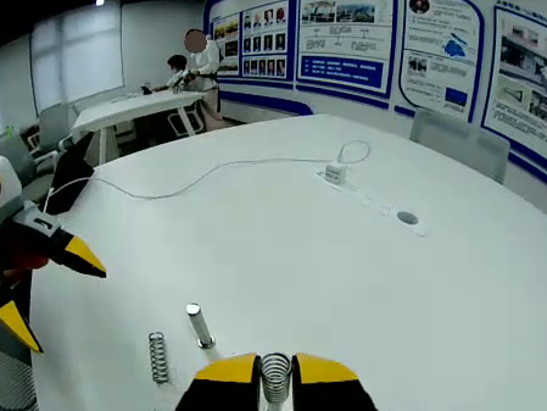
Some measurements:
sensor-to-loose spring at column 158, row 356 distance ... 194 millimetres.
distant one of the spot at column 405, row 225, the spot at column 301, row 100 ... The spot at column 301, row 100.
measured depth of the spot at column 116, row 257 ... 313 millimetres.
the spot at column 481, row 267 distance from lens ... 302 millimetres.
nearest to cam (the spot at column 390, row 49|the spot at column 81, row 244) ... The spot at column 81, row 244.
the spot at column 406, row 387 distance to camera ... 169 millimetres.
